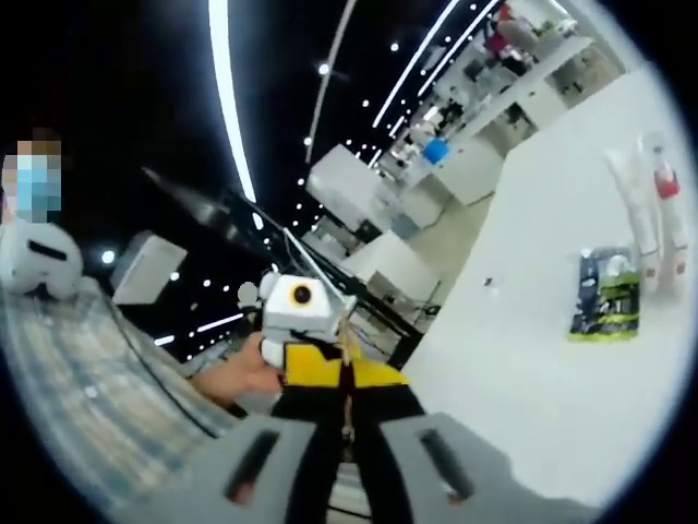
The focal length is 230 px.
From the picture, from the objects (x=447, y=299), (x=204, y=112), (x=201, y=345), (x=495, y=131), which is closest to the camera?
(x=447, y=299)

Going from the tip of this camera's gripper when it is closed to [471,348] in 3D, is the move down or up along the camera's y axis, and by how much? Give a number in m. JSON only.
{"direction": "down", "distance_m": 0.106}

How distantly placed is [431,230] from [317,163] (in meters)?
2.690

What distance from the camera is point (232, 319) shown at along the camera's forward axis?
5.217 m

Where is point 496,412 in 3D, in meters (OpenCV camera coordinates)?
(0.200, 0.206, 0.206)

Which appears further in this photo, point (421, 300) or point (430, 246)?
point (430, 246)

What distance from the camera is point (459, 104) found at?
12.742ft

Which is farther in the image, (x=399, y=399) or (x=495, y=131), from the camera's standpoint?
(x=495, y=131)

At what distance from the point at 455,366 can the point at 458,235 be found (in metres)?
2.428

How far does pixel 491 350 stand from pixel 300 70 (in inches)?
128.78

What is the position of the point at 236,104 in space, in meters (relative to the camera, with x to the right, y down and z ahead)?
(-0.996, -1.377, 1.495)

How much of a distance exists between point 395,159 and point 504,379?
17.748 ft

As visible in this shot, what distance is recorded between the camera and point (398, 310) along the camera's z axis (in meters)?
2.116

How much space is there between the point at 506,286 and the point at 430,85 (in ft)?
19.793

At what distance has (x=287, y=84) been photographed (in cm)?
222.3

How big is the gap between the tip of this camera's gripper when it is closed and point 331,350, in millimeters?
99

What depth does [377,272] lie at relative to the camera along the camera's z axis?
1.945m

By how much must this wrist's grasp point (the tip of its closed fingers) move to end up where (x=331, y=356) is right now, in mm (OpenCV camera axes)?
(-29, 40, 83)

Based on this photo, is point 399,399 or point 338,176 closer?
point 399,399

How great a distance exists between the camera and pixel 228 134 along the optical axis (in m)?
1.763

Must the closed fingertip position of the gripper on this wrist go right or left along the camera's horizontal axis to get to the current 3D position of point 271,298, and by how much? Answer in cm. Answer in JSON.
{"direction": "left", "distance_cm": 9.8}

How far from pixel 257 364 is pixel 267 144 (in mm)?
3524

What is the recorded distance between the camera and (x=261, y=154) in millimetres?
3075

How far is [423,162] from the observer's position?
110.03 inches

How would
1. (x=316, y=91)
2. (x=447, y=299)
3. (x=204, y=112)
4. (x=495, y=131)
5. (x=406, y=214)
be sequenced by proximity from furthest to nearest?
1. (x=406, y=214)
2. (x=316, y=91)
3. (x=495, y=131)
4. (x=204, y=112)
5. (x=447, y=299)

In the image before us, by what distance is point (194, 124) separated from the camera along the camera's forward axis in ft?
5.514

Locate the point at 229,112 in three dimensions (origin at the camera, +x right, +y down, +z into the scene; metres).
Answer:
(-1.065, -1.313, 1.528)
